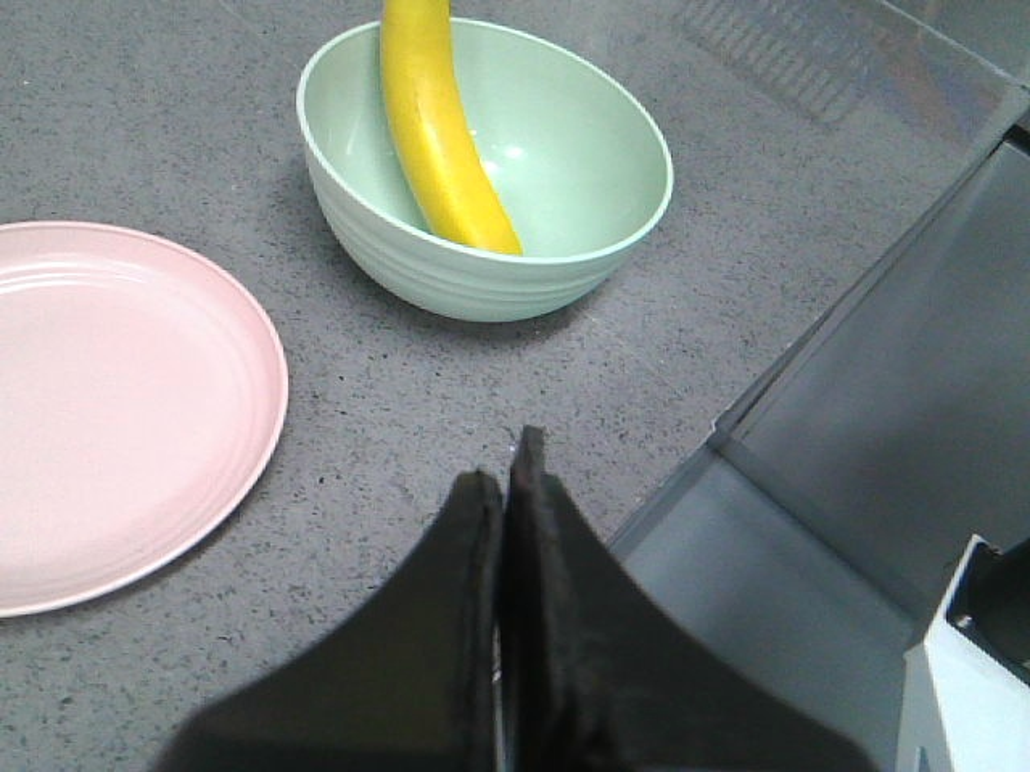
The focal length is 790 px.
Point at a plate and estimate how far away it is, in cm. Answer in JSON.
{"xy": [145, 362], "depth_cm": 38.1}
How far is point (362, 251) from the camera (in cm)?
38.6
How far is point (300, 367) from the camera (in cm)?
40.3
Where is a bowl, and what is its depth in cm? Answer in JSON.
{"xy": [576, 161], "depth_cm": 48.5}
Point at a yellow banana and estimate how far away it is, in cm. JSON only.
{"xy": [438, 153], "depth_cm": 43.7}
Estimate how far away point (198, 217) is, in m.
0.451
